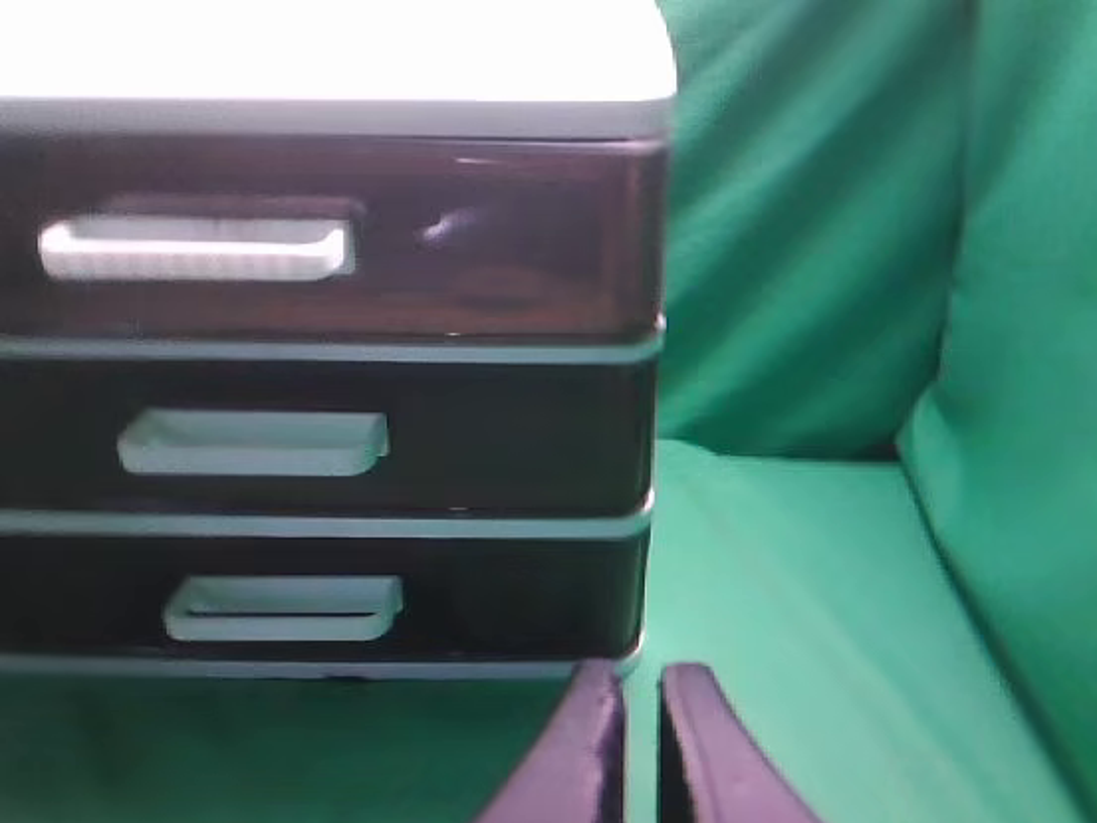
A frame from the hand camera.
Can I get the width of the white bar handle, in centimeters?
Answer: roughly 2.3 centimetres
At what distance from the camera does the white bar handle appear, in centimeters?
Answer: roughly 35.1 centimetres
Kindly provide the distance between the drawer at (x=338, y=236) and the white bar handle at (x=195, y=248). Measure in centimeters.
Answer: roughly 5.0 centimetres
